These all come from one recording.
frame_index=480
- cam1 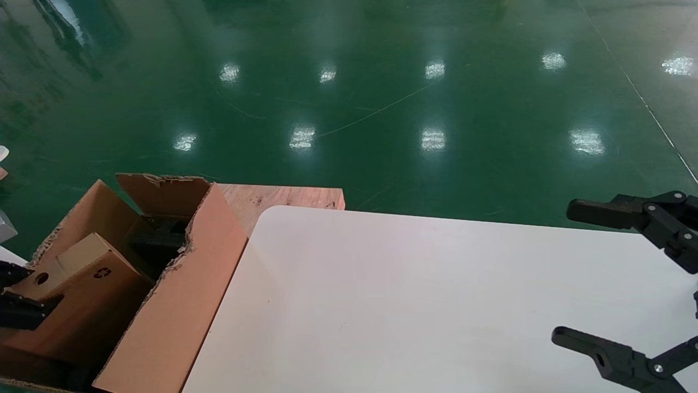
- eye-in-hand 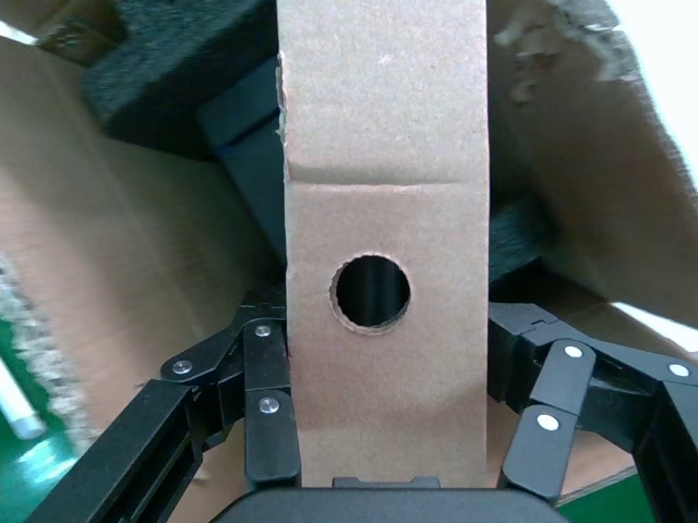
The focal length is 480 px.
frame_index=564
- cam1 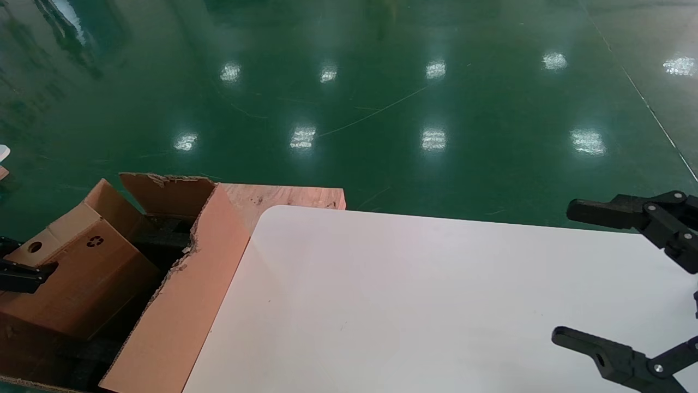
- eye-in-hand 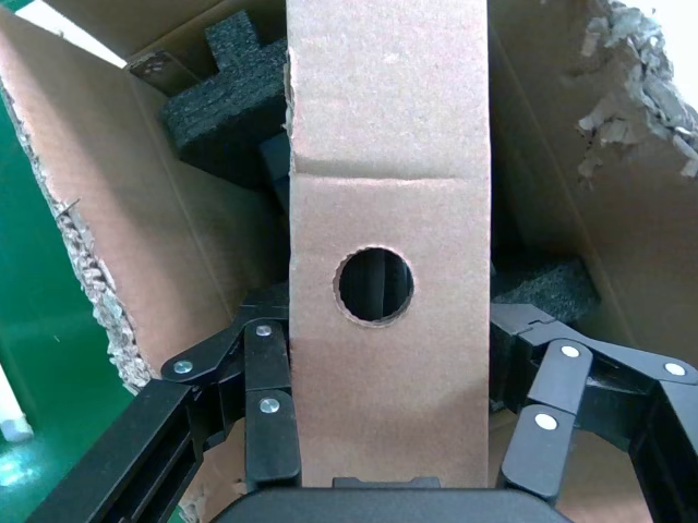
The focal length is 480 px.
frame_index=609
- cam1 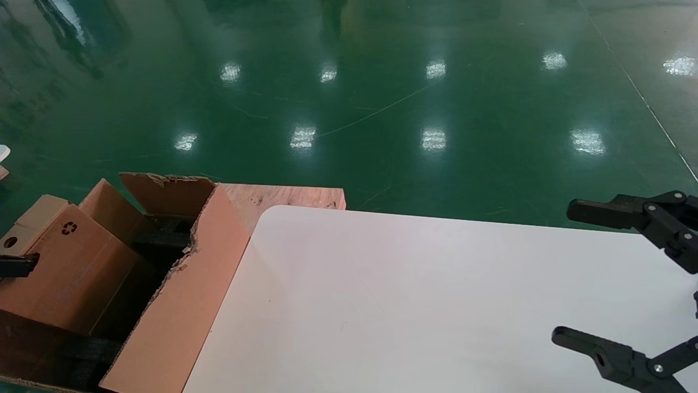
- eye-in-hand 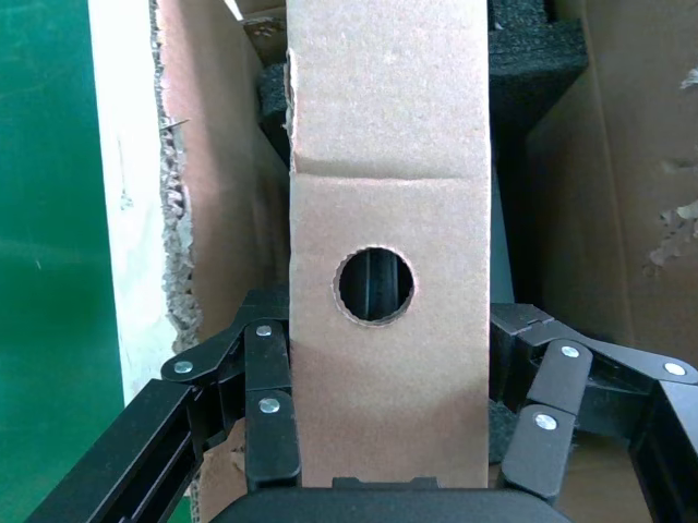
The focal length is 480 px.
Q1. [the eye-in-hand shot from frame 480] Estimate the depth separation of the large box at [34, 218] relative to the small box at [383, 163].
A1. The large box at [34, 218] is farther by 5.8 in.

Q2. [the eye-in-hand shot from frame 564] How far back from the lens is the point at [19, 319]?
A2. 45.9 in from the camera.

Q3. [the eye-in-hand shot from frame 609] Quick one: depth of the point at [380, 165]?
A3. About 4.9 in.

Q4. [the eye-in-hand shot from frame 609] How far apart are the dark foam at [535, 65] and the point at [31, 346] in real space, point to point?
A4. I get 48.9 in.

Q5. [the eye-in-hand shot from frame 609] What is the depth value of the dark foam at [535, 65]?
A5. Estimated at 14.6 in.

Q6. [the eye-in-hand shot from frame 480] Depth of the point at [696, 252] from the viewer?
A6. I'd estimate 7.8 in.

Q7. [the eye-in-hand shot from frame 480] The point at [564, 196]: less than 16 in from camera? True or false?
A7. True

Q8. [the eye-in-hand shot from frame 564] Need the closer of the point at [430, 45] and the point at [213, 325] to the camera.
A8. The point at [430, 45] is closer to the camera.

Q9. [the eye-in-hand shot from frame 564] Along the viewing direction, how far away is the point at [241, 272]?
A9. Looks like 17.0 in.

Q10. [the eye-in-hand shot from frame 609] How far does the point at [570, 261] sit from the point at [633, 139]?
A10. Just about 5.6 in.

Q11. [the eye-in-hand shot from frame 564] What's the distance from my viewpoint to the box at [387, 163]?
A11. Depth: 4.8 in.

